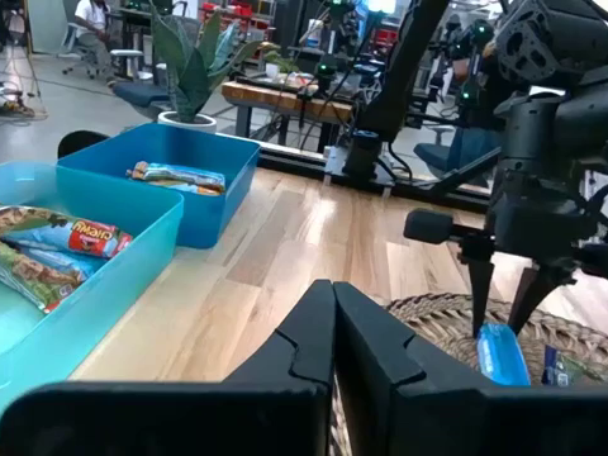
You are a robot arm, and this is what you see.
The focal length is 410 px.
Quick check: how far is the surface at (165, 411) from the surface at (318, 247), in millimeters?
484 millimeters.
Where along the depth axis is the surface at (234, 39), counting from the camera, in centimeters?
69.4 centimeters.
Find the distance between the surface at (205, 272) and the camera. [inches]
16.4 inches.
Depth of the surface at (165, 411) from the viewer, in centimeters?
3.3 centimeters.
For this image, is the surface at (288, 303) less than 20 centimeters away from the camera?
No.
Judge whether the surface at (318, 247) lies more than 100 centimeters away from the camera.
No.
